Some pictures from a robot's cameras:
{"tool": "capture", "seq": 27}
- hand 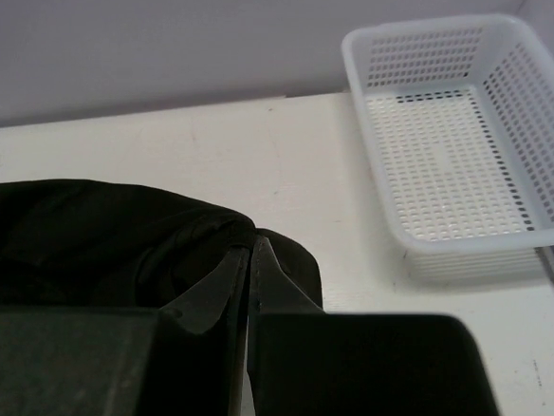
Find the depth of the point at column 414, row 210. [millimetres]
Around 509mm

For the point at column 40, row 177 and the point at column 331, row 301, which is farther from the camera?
The point at column 40, row 177

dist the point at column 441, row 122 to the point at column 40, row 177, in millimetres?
Around 632mm

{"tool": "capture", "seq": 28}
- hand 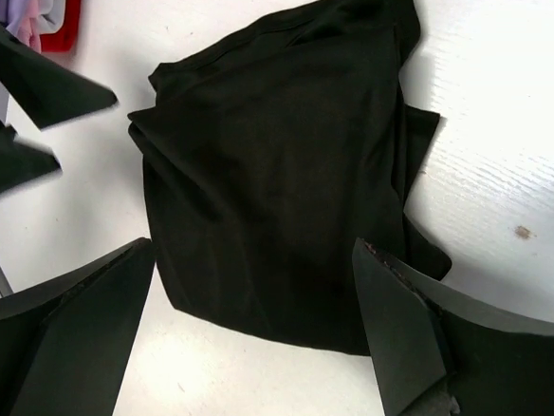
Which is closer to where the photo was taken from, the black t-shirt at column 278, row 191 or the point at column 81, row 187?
The black t-shirt at column 278, row 191

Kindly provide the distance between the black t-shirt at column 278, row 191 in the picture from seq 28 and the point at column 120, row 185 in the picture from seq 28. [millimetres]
Around 234mm

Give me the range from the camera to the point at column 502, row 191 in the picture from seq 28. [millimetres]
Around 181mm

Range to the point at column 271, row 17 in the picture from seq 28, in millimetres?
Around 255mm

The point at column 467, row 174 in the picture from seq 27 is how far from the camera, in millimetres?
Around 533mm

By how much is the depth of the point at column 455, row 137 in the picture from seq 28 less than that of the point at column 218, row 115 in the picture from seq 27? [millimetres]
417mm

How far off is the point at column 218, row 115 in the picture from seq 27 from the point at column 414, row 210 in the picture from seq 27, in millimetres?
Around 339mm

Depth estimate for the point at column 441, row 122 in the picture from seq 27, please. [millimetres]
Around 578mm

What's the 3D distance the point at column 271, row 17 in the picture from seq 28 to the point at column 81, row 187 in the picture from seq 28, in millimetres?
Around 326mm

